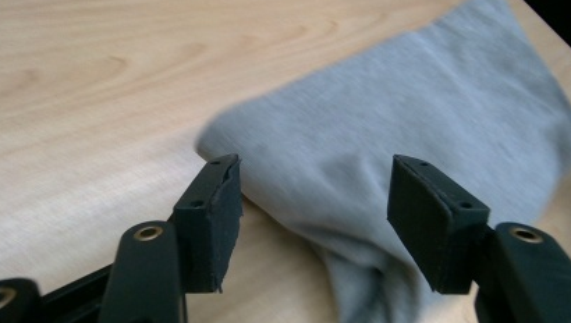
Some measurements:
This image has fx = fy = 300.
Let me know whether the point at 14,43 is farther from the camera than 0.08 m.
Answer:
yes
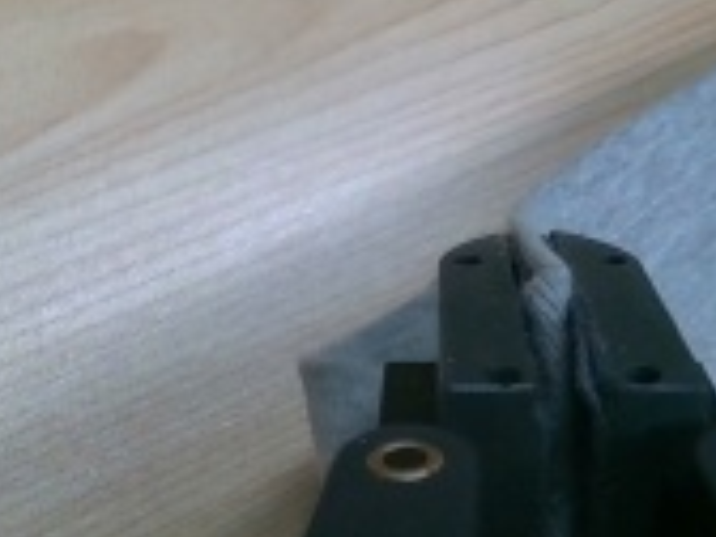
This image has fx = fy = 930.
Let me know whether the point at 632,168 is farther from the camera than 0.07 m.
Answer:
yes
